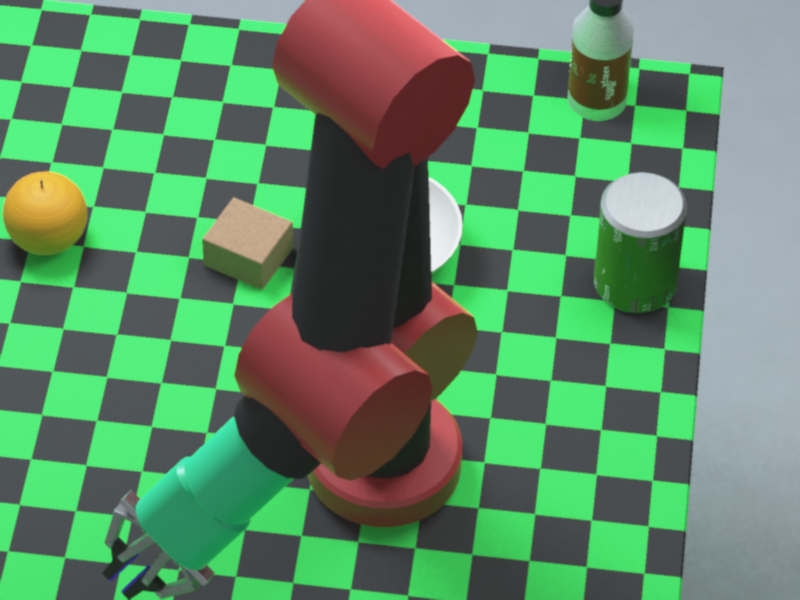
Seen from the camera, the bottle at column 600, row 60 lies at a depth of 283 cm.
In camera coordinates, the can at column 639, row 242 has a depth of 267 cm.
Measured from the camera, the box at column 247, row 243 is 275 cm away.
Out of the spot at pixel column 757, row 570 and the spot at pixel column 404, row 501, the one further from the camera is the spot at pixel column 757, row 570.
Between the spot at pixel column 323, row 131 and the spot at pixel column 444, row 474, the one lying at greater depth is the spot at pixel column 444, row 474.
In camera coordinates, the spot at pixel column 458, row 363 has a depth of 250 cm.
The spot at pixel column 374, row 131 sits 220 cm from the camera.
